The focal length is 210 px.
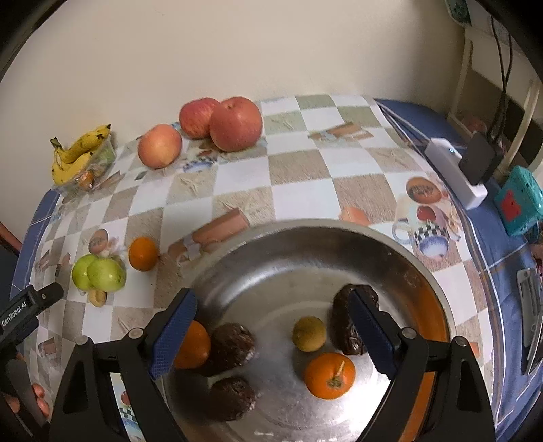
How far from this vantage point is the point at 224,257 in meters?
0.164

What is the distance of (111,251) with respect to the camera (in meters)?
0.221

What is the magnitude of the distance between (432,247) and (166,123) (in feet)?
1.685

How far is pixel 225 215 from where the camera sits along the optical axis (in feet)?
0.704

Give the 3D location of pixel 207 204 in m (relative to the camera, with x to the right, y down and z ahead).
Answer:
(-0.071, -0.032, 0.225)

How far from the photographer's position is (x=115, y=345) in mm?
58

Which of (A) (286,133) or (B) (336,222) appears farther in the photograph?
(A) (286,133)

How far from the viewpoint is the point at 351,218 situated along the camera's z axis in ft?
0.641

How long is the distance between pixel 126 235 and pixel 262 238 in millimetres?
194

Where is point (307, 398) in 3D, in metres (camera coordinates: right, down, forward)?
(0.029, 0.131, 0.125)

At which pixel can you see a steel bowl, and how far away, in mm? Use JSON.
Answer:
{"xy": [305, 244], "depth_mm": 173}

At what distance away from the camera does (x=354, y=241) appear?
6.36 inches

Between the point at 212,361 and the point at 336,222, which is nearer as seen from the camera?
the point at 212,361

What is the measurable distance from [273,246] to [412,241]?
5.58 inches

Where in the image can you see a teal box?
(519, 200)

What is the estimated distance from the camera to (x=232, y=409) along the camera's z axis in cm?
10.7

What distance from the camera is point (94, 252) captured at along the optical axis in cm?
22.5

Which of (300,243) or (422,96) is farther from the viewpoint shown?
(422,96)

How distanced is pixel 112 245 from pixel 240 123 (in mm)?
238

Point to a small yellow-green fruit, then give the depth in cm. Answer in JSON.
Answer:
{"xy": [309, 333], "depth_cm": 13.4}
